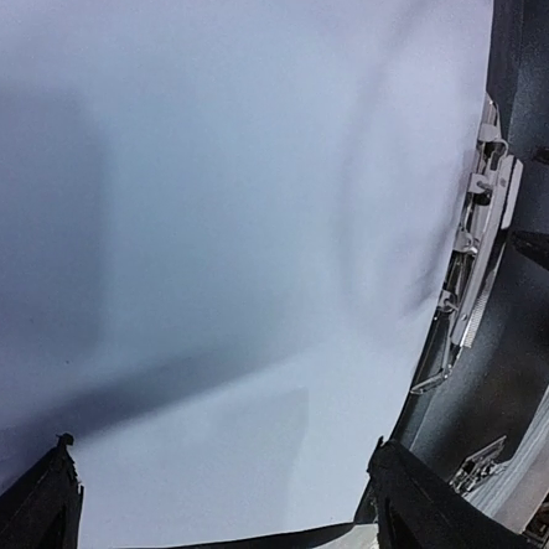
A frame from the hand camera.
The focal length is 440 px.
Q: Do you know how far the fingertips are from the sheet near column 140, row 195? No need to be exact.
A: 7 centimeters
